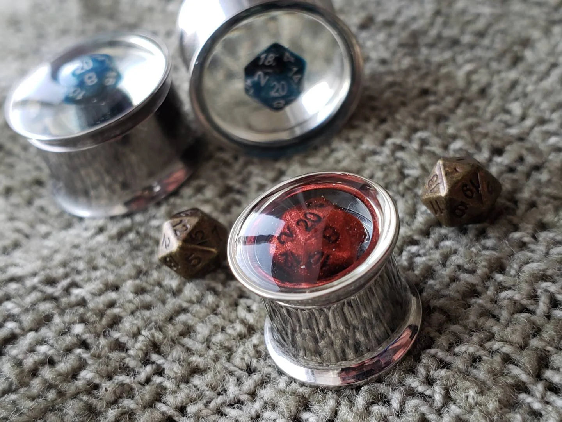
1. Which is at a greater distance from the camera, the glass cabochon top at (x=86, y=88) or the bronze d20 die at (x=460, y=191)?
the glass cabochon top
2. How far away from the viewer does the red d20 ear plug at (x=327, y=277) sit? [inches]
4.5 in
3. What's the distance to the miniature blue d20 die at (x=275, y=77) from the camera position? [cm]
15.4 cm
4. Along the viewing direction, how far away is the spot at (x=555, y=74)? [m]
0.154 m
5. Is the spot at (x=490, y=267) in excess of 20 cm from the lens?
no
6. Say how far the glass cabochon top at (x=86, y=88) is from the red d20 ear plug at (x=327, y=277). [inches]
2.3 in
